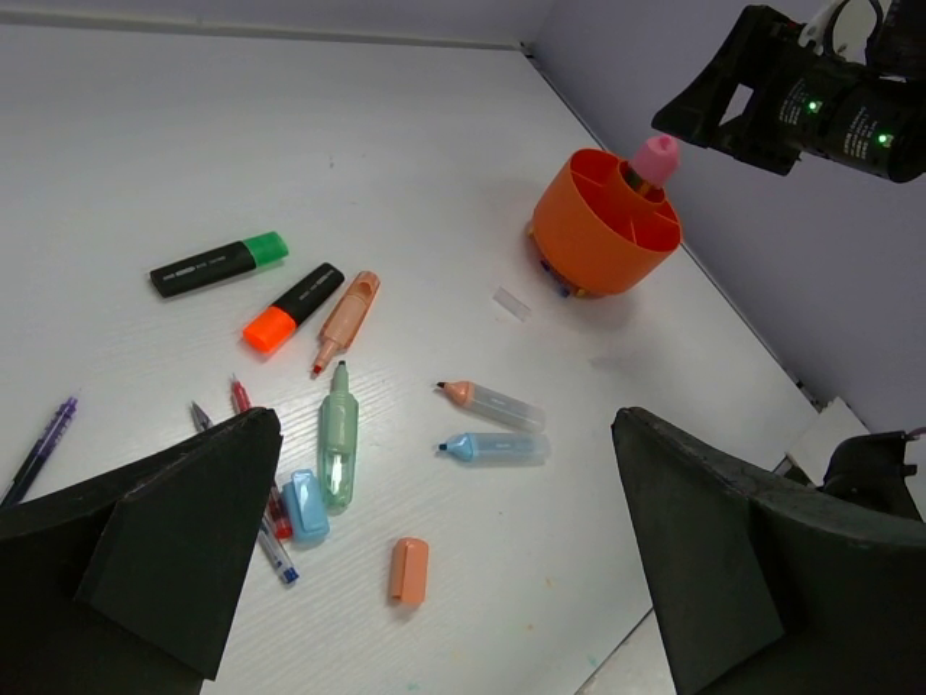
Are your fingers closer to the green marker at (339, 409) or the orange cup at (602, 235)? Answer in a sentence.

In the comparison of the green marker at (339, 409) and the orange cup at (602, 235), the gripper's nearest is the green marker.

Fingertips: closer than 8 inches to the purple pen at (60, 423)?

No.

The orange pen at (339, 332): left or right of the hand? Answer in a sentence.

The side of the gripper that the orange pen at (339, 332) is on is the left.

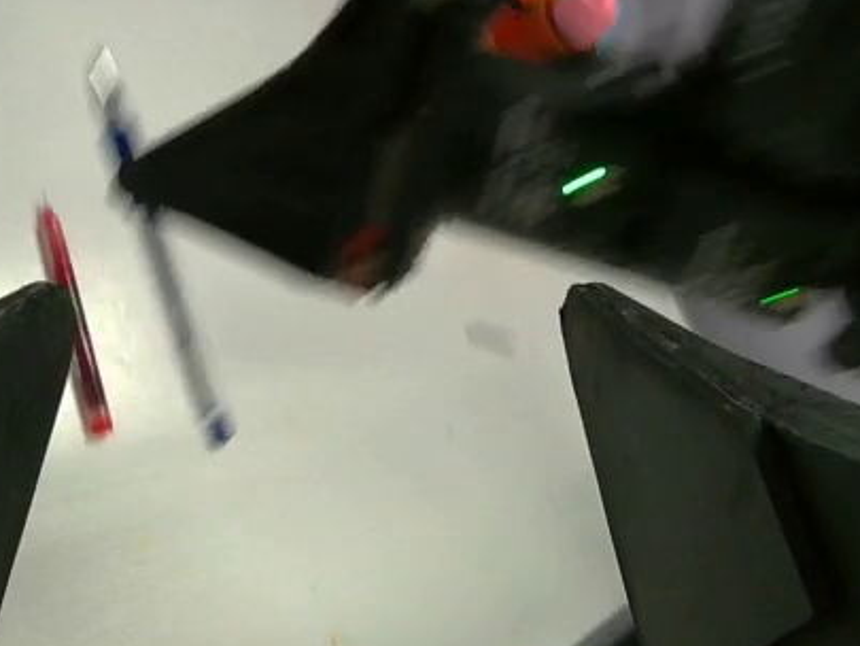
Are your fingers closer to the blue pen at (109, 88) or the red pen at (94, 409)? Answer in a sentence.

In the comparison of the blue pen at (109, 88) and the red pen at (94, 409), the gripper's nearest is the red pen.

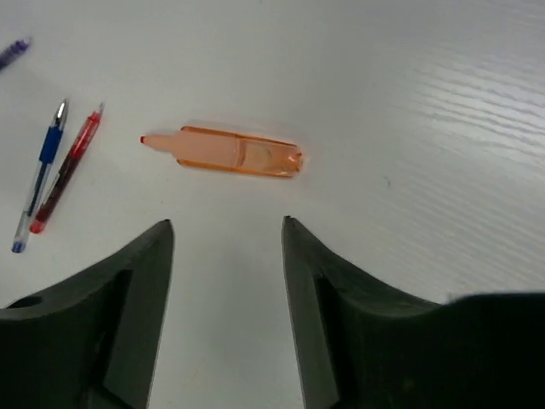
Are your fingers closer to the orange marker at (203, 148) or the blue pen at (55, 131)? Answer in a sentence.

In the comparison of the orange marker at (203, 148) and the blue pen at (55, 131), the gripper's nearest is the orange marker.

